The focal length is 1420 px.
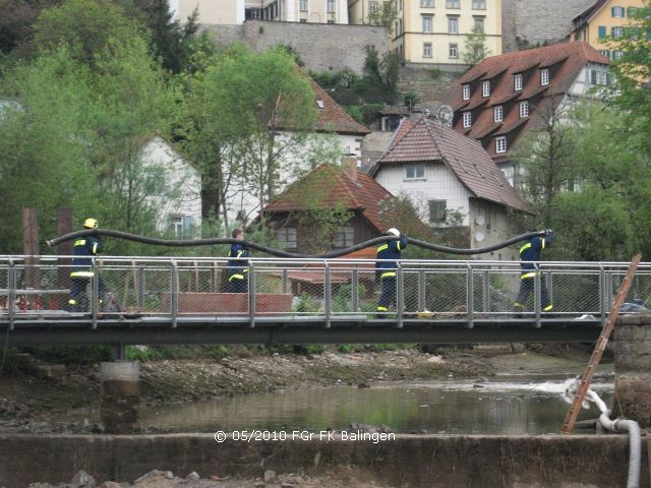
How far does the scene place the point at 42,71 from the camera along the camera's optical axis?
1863 inches

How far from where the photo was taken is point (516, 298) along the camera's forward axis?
998 inches

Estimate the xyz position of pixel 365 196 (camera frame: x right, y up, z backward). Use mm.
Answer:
(1876, 2208, -66125)

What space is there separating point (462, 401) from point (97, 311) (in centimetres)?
1303

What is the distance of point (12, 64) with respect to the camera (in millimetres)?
70562

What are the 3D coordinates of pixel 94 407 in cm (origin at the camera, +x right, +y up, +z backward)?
(-493, -348, -3019)

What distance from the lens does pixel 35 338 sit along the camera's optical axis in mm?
23156

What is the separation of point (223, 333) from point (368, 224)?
40.8m

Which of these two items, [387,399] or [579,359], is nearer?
[387,399]

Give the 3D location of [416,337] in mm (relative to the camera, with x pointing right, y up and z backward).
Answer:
(1593, -1628, -24781)

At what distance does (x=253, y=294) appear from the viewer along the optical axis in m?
23.5

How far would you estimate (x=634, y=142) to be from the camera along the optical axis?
47.8m

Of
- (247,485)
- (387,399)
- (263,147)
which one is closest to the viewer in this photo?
(247,485)

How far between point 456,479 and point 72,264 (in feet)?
24.4

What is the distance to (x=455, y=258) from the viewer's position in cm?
5125

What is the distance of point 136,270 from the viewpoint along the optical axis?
23.5 meters

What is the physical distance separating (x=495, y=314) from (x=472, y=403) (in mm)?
8499

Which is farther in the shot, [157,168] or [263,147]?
[263,147]

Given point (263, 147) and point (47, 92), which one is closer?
point (47, 92)

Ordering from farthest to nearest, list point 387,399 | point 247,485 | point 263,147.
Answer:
point 263,147 > point 387,399 > point 247,485

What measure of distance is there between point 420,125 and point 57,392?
143 ft

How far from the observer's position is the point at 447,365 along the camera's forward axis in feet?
148

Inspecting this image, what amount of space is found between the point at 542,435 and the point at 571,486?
877mm
